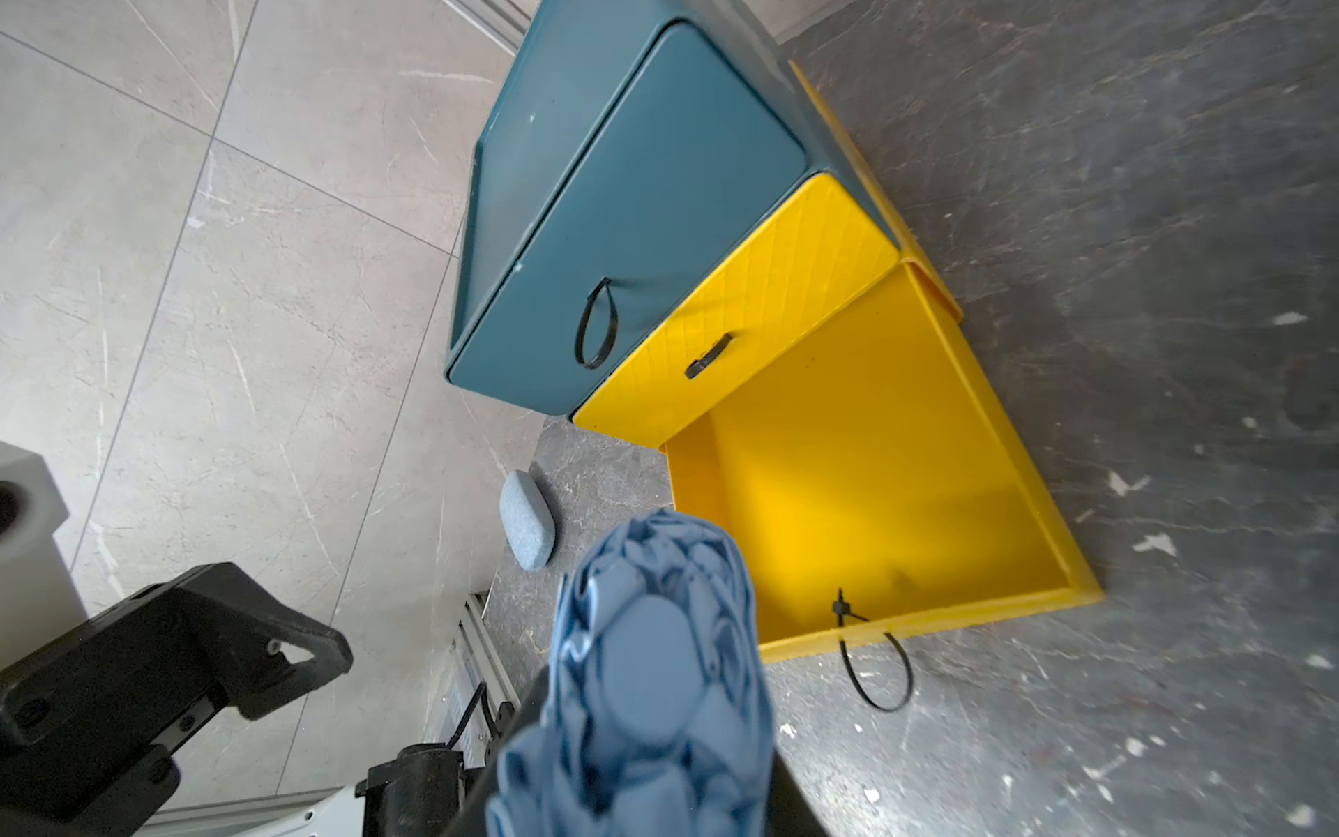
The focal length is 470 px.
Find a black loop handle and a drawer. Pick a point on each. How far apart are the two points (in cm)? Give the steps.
Black loop handle: pixel (607, 347), depth ≈ 19.2 cm
Drawer: pixel (690, 164), depth ≈ 16.8 cm
Gap across the image ≈ 6.6 cm
Depth gap = 19.2 - 16.8 = 2.4 cm
Distance = √(gap across the image² + depth gap²) = √(6.6² + 2.4²) = 7.0 cm
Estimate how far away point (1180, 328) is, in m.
0.198
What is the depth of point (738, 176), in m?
0.175
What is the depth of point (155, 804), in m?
0.182
